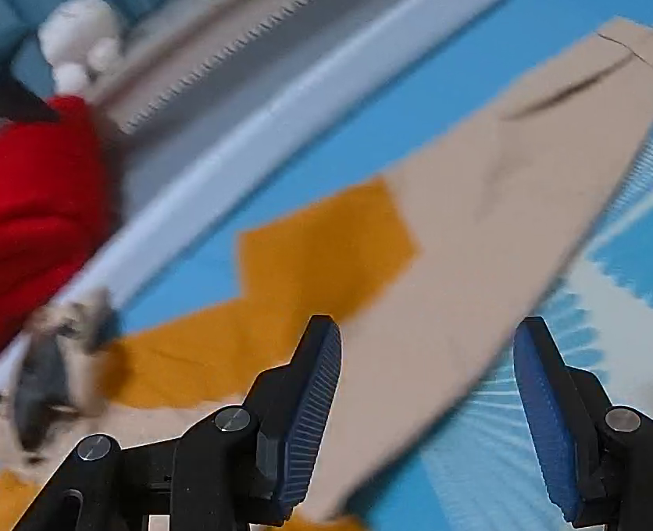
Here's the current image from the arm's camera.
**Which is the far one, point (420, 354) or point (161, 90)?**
point (161, 90)

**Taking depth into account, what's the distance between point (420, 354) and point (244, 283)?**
15.4 centimetres

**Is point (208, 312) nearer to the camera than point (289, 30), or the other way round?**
point (208, 312)

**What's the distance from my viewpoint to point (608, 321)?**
26.6 centimetres

